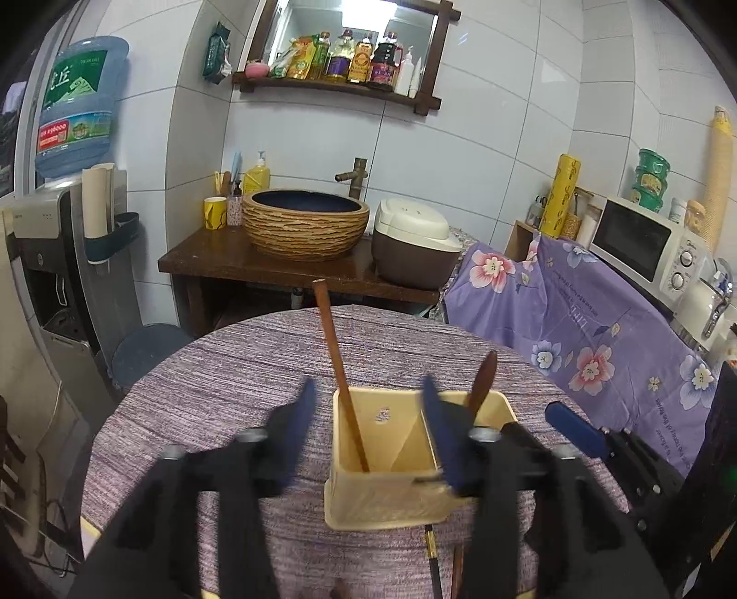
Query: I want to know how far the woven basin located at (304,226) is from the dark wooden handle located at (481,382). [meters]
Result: 0.571m
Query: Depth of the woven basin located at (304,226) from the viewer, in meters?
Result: 0.648m
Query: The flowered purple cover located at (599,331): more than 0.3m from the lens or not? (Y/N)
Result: Y
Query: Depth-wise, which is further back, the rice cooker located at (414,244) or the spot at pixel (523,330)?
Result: the spot at pixel (523,330)
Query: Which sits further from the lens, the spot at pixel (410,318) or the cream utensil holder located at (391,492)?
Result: the spot at pixel (410,318)
